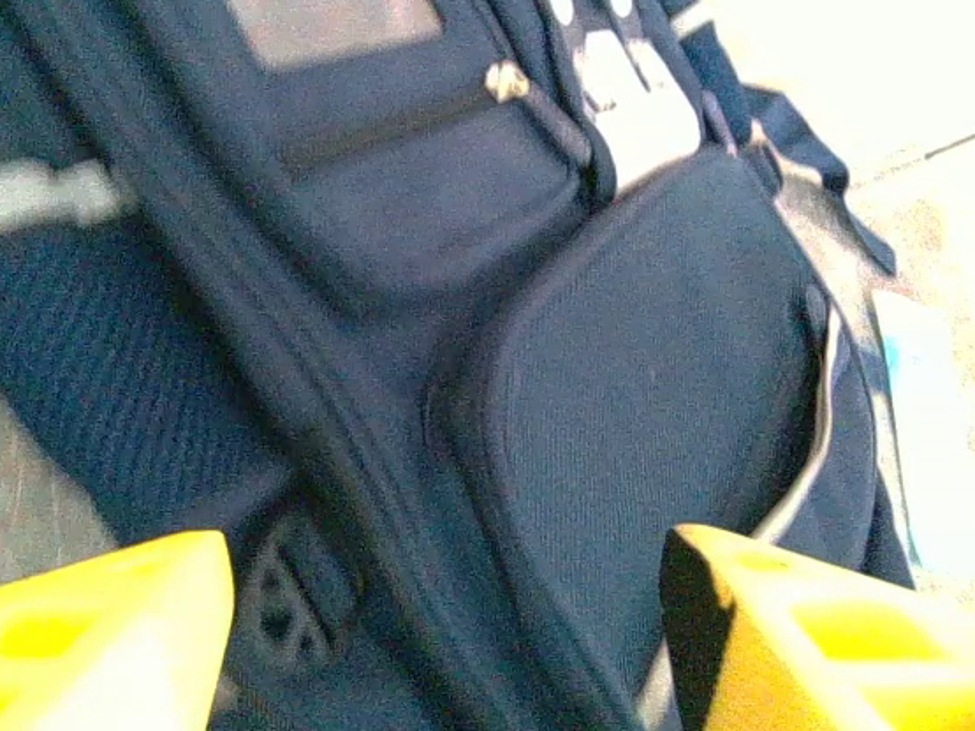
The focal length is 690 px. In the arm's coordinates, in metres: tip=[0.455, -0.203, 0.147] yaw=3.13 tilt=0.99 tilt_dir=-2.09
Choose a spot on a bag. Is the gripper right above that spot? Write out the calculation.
Bag: at (454, 312)
Where the gripper would land: (266, 570)
Gap right in the picture: about 0.044 m
Gap up in the picture: about 0.064 m
Picture right, in the arm's axes = (cos(yaw), sin(yaw)) = (cos(3.13), sin(3.13)) = (-1.000, 0.012)
Picture up, in the arm's axes = (-sin(yaw), cos(yaw)) = (-0.012, -1.000)
Move = gap right * picture right + gap up * picture up = 0.044 * (-1.000, 0.012) + 0.064 * (-0.012, -1.000) = (-0.045, -0.063) m
Goal = tip + move = (0.455, -0.203) + (-0.045, -0.063) = (0.410, -0.266) m
Distance to move = sqrt((-0.045)^2 + (-0.063)^2) = 0.077 m
Lined up (within 0.02 m)? 0.077 >= 0.02, so no
